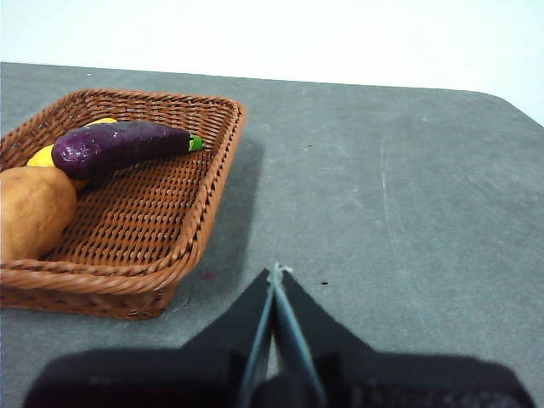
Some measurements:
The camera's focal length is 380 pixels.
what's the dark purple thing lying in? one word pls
basket
how far is the spot at pixel (393, 277) from the potato at pixel (31, 212) in real life
(in mm)
Close to 250 mm.
From this vantage point, how far off is the spot at pixel (252, 254) in mm?
Looks like 304 mm.
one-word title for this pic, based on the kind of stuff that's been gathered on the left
Produce
Check which of the potato at pixel (31, 212) and the eggplant at pixel (115, 144) is farther from the camera.
The eggplant, I'd say.
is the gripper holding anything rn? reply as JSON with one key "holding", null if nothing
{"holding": null}
